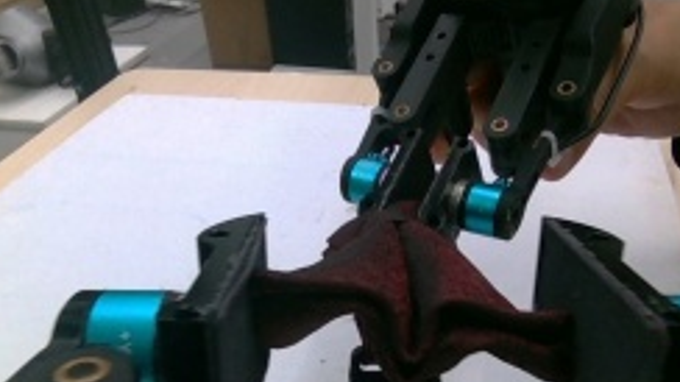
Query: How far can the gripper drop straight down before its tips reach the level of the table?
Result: I'd estimate 0.170 meters.
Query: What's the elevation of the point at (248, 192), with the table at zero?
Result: It's 0.000 meters up.
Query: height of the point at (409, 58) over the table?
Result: It's 0.167 meters up.
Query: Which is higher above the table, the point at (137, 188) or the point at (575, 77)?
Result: The point at (575, 77) is higher.
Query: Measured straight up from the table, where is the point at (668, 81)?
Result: Its height is 0.144 meters.
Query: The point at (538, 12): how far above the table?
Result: Its height is 0.181 meters.
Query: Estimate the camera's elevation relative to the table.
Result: It's 0.244 meters up.
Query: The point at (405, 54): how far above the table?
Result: It's 0.169 meters up.
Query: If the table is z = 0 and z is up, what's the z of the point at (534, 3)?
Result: It's 0.184 meters up.
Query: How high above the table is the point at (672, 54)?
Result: It's 0.154 meters up.
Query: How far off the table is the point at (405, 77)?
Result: It's 0.163 meters up.
